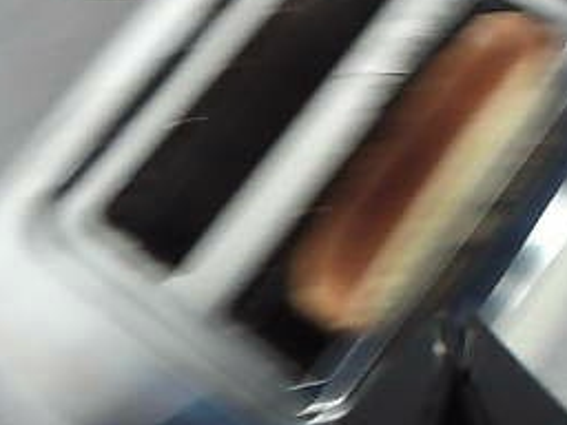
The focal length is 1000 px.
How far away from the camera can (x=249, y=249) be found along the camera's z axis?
1.035 ft

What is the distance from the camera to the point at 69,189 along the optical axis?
0.333 metres

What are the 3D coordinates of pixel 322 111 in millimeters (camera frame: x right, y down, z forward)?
(12, -32, 321)

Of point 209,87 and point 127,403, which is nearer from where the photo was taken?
point 127,403

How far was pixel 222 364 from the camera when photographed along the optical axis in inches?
11.89

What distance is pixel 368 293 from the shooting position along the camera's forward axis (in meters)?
0.275

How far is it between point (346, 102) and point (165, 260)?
0.077m

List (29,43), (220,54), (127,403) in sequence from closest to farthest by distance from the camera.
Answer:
(127,403) < (220,54) < (29,43)

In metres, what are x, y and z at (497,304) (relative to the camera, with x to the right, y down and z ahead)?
(0.061, 0.027, 0.286)

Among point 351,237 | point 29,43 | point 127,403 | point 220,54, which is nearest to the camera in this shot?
point 351,237

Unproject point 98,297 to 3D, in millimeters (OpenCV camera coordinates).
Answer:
(-54, 25, 318)

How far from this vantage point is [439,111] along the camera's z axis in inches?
11.19

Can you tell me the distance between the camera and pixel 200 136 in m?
0.355

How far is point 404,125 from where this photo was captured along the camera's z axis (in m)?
0.314

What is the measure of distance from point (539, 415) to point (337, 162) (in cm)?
22.0

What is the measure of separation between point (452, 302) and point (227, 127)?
0.115m

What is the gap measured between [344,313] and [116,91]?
0.116 m

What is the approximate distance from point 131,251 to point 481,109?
11.7 centimetres

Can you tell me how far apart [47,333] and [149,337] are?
0.031m

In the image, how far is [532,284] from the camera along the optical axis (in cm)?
28.6

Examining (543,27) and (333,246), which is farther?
(543,27)

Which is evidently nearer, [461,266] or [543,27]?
[461,266]

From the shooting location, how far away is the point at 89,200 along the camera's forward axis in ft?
1.089
